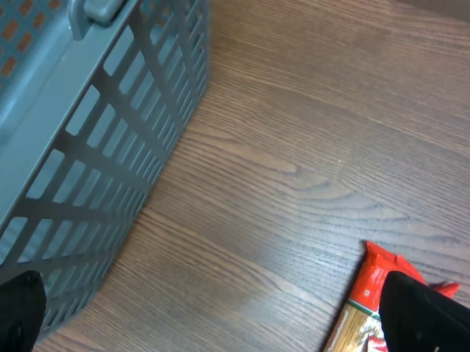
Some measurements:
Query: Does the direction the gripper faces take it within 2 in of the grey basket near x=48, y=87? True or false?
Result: false
